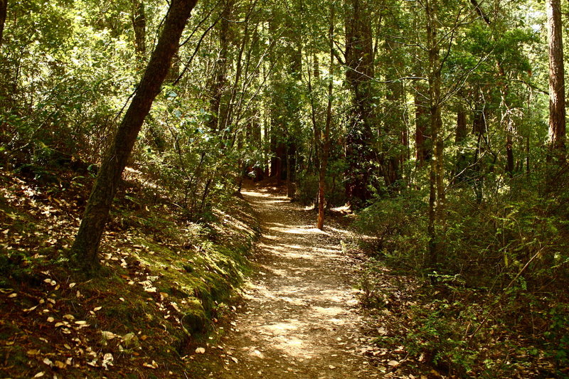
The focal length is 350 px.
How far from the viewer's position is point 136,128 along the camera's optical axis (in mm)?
3926

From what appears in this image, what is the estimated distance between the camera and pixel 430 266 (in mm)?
6910

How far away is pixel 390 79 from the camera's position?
42.2ft

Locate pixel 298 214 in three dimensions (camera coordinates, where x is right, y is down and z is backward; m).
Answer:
(0.65, 1.17, -16.39)

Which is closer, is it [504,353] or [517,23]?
[504,353]

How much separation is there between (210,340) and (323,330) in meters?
1.83

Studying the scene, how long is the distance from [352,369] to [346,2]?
1232cm

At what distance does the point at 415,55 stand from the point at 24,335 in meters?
9.47

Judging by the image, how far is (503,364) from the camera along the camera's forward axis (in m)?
3.67

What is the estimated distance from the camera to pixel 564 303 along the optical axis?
13.8 feet

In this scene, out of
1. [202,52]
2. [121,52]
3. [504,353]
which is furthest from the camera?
[202,52]

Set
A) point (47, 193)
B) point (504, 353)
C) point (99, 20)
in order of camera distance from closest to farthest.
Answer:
point (504, 353) → point (47, 193) → point (99, 20)

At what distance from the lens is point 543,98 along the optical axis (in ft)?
59.0

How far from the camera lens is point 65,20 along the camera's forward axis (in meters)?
8.55

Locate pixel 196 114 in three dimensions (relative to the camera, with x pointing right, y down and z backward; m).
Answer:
(-1.58, -1.36, -6.27)

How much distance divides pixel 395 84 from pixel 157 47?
12.0 meters

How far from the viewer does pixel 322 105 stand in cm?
1388

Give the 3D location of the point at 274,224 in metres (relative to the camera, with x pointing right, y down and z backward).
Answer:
(-0.40, 1.45, -14.48)

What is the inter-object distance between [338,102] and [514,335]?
10.5 metres

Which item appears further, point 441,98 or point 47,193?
point 441,98

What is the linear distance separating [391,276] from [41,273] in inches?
268

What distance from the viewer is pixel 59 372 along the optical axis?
2.65 meters

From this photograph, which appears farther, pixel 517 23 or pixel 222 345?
pixel 517 23
